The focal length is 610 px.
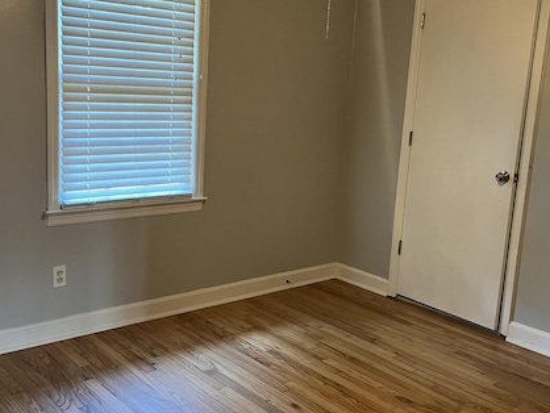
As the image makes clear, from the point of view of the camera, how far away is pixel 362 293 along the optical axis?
4.36 metres

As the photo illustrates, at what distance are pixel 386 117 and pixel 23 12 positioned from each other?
93.0 inches

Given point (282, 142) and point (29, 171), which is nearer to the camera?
point (29, 171)

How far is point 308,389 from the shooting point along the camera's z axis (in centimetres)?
292

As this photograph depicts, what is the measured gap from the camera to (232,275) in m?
4.04

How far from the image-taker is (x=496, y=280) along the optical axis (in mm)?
3660

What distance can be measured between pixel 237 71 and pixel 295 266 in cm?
147

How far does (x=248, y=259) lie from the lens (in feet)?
13.5

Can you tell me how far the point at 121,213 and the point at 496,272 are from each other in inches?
88.1

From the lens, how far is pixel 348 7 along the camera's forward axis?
429 centimetres

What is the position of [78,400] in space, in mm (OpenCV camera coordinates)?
(-876, 865, 2731)

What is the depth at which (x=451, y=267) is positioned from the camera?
12.8 ft

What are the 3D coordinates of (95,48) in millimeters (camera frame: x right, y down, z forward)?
(-920, -812, 3151)

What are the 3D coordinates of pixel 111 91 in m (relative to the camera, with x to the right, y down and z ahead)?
(-0.86, -0.61, 3.25)

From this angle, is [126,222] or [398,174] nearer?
[126,222]

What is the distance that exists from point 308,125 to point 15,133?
1.95 metres

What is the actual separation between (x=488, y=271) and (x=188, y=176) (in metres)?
1.91

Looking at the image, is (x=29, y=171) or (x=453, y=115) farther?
(x=453, y=115)

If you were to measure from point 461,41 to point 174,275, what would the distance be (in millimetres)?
2264

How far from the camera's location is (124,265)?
3510mm

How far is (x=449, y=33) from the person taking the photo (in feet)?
12.4
